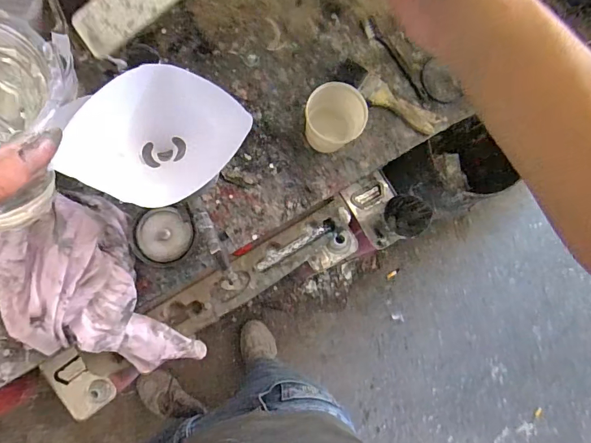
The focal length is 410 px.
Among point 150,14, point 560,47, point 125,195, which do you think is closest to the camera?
point 560,47

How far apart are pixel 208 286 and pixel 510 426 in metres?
1.199

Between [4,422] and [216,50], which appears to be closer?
[216,50]

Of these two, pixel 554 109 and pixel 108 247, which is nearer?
pixel 554 109

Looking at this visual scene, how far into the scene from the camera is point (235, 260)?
709 millimetres

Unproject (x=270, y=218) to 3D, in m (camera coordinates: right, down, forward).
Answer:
(-0.040, -0.005, 0.668)

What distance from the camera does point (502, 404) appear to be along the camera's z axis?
4.369 ft

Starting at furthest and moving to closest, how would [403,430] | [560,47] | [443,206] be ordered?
[403,430]
[443,206]
[560,47]

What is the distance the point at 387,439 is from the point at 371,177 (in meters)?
0.897

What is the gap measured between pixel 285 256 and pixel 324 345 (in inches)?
25.86

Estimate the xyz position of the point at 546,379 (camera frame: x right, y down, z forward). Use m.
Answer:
(0.831, 0.523, 1.350)

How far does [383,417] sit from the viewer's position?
1290 mm

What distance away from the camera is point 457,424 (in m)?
1.282

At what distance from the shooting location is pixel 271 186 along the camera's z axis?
2.202 feet

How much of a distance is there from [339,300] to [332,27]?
865 millimetres

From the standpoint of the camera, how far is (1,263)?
501 mm

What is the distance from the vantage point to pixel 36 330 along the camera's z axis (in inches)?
21.17

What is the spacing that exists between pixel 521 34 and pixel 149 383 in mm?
1274

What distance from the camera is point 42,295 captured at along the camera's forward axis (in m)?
0.520

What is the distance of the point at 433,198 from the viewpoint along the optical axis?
1.117 metres

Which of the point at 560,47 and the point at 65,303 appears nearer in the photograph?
the point at 560,47

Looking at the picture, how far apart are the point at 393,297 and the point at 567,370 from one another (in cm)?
63.4

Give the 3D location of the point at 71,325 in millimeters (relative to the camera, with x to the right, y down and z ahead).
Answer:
(-299, 138, 544)
